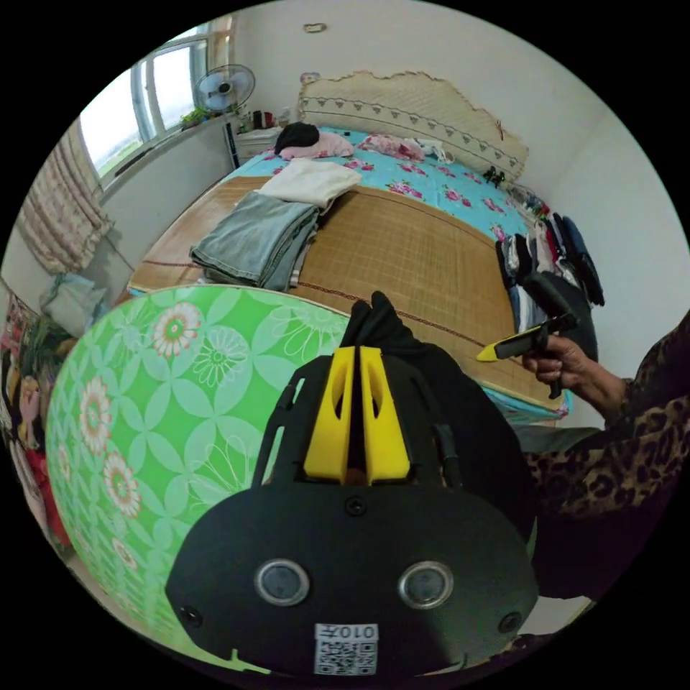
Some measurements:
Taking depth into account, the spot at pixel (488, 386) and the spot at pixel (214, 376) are 90.4 cm apart.
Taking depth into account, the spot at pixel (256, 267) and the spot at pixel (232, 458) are 53.4 cm apart.
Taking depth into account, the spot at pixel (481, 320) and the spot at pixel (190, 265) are 135.0 cm apart.
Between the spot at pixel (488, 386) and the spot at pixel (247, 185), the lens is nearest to the spot at pixel (488, 386).
